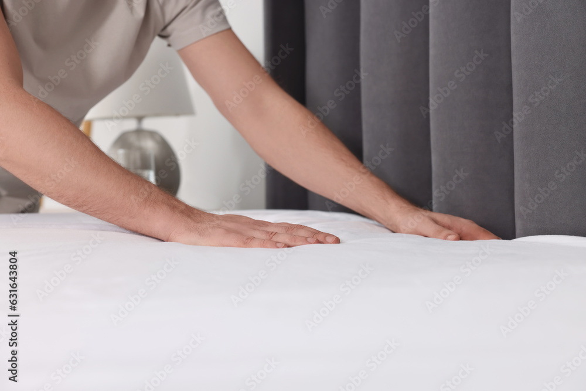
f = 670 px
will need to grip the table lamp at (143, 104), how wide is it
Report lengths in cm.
26.8 cm.

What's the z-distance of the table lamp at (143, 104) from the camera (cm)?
174.4 cm.

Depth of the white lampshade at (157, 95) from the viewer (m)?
1.732 m.

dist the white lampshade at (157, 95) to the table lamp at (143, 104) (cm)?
4.5 cm.

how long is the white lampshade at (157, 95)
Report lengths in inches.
11.1 in.

